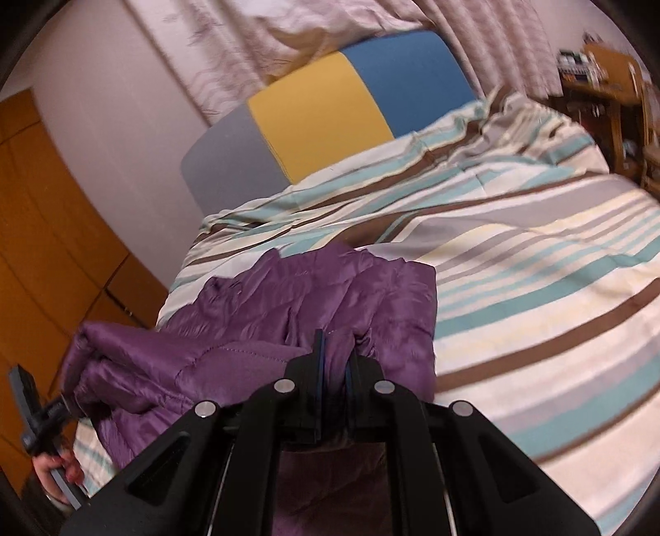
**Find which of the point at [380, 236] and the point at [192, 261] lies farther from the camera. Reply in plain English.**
The point at [192, 261] is further.

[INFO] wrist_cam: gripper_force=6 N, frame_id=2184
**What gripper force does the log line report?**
The log line reports a gripper force of 6 N.

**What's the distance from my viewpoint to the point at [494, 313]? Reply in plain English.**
Roughly 7.8 in from the viewpoint.

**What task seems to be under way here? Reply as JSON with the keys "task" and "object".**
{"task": "folding a garment on a bed", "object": "purple quilted jacket"}

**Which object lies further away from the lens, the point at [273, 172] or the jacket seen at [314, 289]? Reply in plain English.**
Probably the point at [273, 172].

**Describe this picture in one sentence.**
A purple quilted jacket lies partly folded on a bed with striped bedding and a grey, yellow and blue headboard, with black gripper parts in the foreground and a hand holding another black device at the left.

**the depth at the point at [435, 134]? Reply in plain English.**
The depth is 26.1 in.

